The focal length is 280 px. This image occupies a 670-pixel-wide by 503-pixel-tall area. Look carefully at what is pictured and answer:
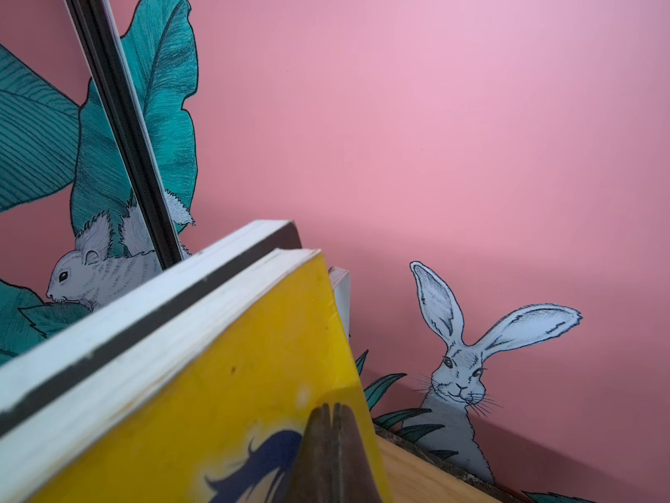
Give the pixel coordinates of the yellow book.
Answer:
[234, 382]

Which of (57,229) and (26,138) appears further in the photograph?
(57,229)

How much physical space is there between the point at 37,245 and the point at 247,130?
1.088ft

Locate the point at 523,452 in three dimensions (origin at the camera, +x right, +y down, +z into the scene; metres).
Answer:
(0.246, 0.246, 0.368)

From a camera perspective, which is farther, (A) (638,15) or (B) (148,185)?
(B) (148,185)

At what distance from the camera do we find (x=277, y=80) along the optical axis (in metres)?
0.322

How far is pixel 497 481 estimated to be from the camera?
40.6cm

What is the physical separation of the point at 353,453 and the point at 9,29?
548mm

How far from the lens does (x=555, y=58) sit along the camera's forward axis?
0.220m

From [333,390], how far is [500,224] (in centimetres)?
25.3

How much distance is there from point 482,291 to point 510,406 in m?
0.155

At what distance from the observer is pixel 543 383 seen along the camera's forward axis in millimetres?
322

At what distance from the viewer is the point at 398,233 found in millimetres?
331

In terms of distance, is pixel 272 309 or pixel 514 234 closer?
pixel 272 309

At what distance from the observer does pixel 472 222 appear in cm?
29.1

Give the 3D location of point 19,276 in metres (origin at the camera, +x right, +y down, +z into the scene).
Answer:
(-0.429, 0.031, 0.369)

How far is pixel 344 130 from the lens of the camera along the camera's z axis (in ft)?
1.025

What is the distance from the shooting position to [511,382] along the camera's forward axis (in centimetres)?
33.8
